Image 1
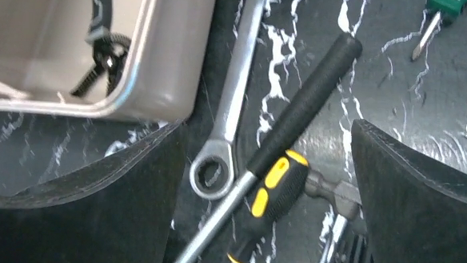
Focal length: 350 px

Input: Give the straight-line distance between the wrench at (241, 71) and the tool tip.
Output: I estimate 14.3 cm.
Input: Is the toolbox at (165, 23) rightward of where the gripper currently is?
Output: no
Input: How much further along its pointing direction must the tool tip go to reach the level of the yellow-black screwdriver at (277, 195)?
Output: Close to 1.1 cm.
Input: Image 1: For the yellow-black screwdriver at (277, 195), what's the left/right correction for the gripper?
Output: 0.5 cm right, roughly.
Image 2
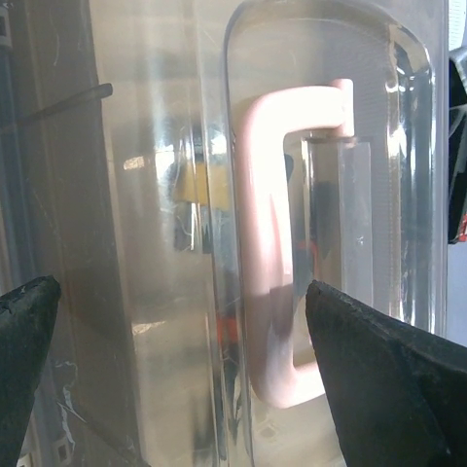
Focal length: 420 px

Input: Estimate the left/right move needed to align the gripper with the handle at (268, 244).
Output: Estimate: 2.8 cm right.
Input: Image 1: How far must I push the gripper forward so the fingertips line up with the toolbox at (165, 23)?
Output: Looks like 9.2 cm.
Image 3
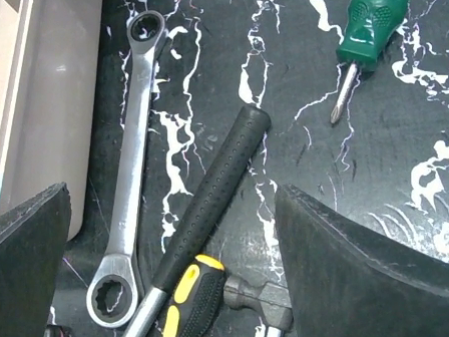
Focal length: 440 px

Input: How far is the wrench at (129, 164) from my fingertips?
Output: 15.7 cm away.
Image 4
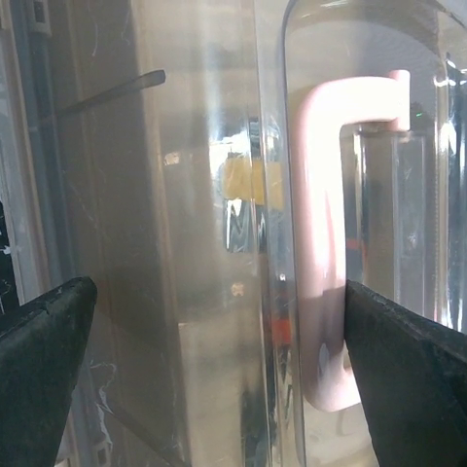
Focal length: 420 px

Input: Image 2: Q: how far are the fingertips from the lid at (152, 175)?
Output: Approximately 4.7 cm.
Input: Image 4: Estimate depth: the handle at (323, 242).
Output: Roughly 13.6 cm.
